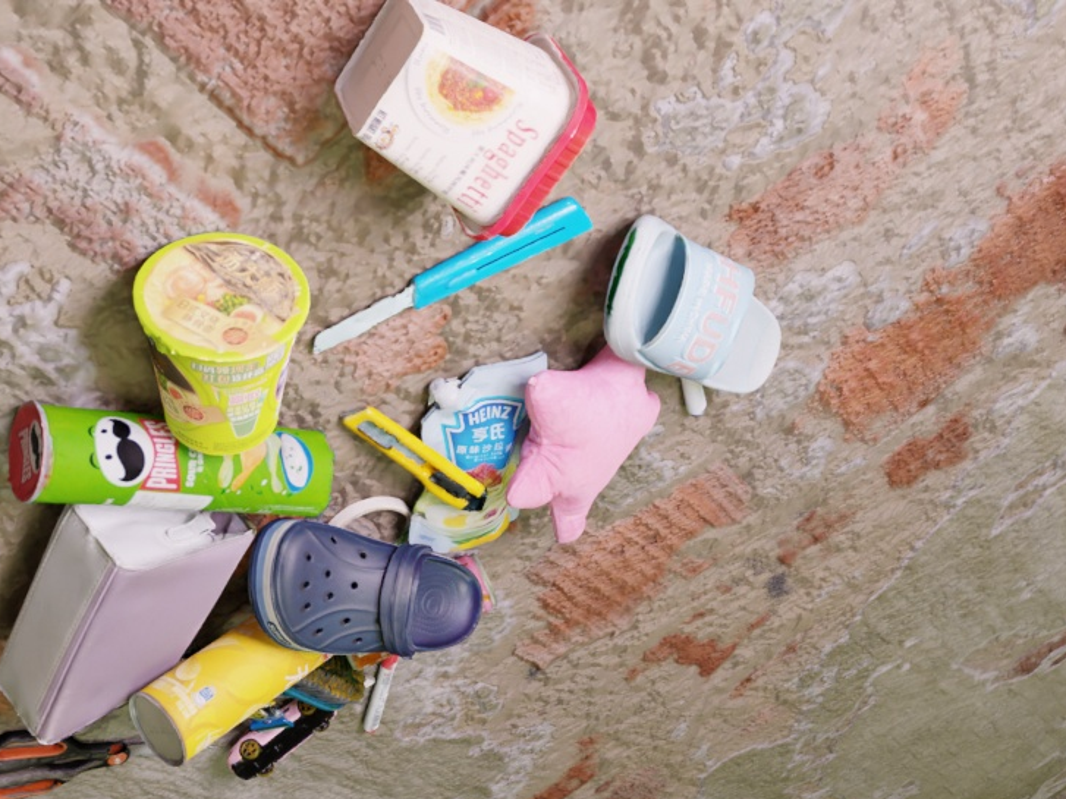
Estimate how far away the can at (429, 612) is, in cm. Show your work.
Opposite edges: (358, 661), (473, 558)
Actual size across the view ≈ 14.2 cm
Size in pixels = √((473 − 358)² + (661 − 558)²) = 154 px
Focal length ≈ 1350 px
Depth = focal length × actual size / size in pixels = 1350 × 14.2 / 154 = 124.5 cm
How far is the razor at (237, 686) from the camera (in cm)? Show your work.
Opposite edges: (190, 723), (297, 653)
Actual size across the view ≈ 11.8 cm
Size in pixels = √((297 − 190)² + (723 − 653)²) = 128 px
Depth = focal length × actual size / size in pixels = 1350 × 11.8 / 128 = 124.5 cm
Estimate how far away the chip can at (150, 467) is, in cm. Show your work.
Opposite edges: (7, 450), (333, 469)
Actual size across the view ≈ 23.7 cm
Size in pixels = √((333 − 7)² + (469 − 450)²) = 327 px
Depth = focal length × actual size / size in pixels = 1350 × 23.7 / 327 = 97.8 cm
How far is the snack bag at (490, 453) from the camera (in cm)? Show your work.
Opposite edges: (489, 364), (451, 553)
Actual size across the view ≈ 16.2 cm
Size in pixels = √((489 − 451)² + (553 − 364)²) = 193 px
Depth = focal length × actual size / size in pixels = 1350 × 16.2 / 193 = 113.3 cm
